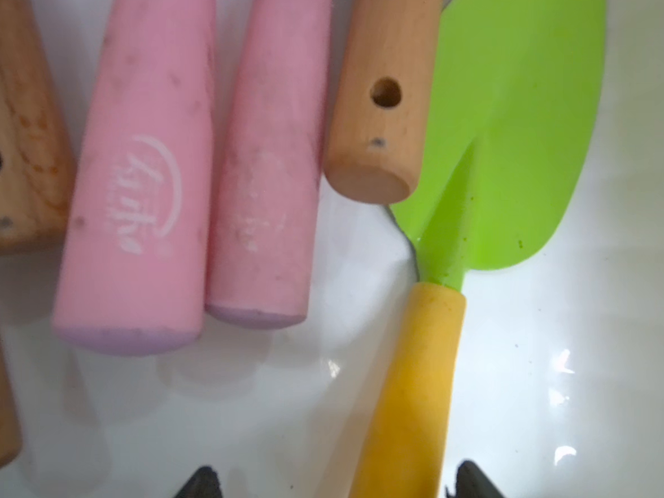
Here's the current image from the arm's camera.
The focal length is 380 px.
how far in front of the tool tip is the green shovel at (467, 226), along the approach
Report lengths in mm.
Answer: 49 mm more.
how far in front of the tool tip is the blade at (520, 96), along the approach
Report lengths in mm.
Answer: 67 mm more.
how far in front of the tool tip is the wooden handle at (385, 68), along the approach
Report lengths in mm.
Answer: 30 mm more.
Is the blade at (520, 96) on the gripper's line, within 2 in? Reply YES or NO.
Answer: NO
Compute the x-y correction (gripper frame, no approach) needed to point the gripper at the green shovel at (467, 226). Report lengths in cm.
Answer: To center the green shovel at (467, 226) on the tool axis, the gripper moves 4.1 cm to the right and 4.5 cm up.
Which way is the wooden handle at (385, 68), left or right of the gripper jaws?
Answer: That's right.
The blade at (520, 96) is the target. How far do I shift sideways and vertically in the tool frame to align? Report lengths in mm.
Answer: The in-plane displacement from the gripper axis to the blade at (520, 96) amounts to 58 mm to the right and 79 mm up.
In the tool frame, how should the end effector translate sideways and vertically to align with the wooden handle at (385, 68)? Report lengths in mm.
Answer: Move the gripper 10 mm to the right and 87 mm up.
